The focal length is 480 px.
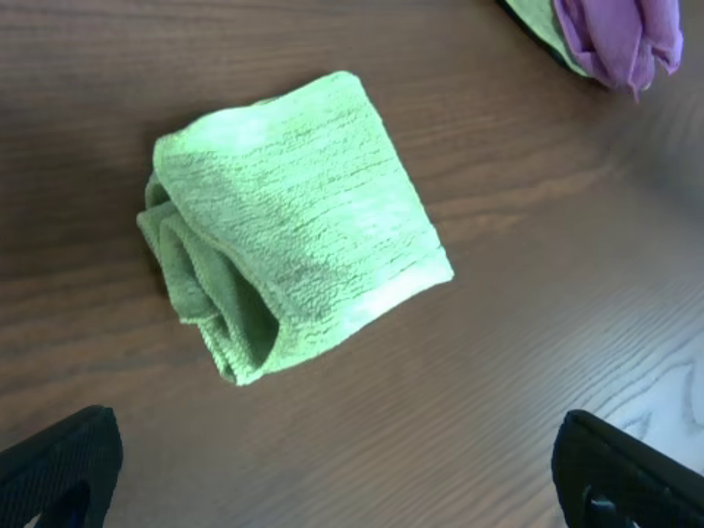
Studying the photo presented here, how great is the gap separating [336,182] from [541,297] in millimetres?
196

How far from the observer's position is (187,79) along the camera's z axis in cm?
27.2

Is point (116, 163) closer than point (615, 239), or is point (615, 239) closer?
point (116, 163)

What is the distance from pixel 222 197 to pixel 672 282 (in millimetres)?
427

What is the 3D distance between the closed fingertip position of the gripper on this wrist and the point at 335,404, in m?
0.168

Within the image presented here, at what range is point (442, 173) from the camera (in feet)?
1.140

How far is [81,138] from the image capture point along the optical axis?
0.768 feet

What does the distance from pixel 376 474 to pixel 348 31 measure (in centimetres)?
29.7

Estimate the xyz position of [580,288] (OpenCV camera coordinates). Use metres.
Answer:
(0.180, 0.019, 0.384)

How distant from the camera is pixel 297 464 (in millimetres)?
239

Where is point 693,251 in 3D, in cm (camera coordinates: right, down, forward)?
(33.8, -1.2, 48.3)

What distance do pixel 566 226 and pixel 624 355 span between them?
11.2 centimetres

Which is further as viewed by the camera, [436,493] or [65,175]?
[436,493]

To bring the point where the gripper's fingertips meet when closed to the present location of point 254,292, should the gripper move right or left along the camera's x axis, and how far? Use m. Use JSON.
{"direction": "left", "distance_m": 0.039}

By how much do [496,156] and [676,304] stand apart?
0.226m

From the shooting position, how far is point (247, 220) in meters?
0.222

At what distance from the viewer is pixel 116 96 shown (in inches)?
9.81

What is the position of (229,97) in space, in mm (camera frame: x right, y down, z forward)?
(-74, -100, 282)

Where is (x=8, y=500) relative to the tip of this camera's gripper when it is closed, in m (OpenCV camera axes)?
(-0.042, -0.001, -0.032)

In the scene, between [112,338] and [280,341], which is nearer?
[280,341]

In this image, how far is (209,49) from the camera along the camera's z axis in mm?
286

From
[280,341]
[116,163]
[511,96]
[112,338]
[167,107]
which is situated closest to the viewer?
[280,341]

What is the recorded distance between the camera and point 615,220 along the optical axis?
0.434 metres

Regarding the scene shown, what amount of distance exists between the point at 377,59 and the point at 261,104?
0.124 m

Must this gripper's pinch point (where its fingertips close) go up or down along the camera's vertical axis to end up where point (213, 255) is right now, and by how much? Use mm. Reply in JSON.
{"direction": "up", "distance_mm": 37}

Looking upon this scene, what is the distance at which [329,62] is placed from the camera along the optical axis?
12.93 inches

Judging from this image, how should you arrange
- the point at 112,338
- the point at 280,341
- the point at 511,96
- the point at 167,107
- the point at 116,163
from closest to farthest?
the point at 280,341, the point at 112,338, the point at 116,163, the point at 167,107, the point at 511,96
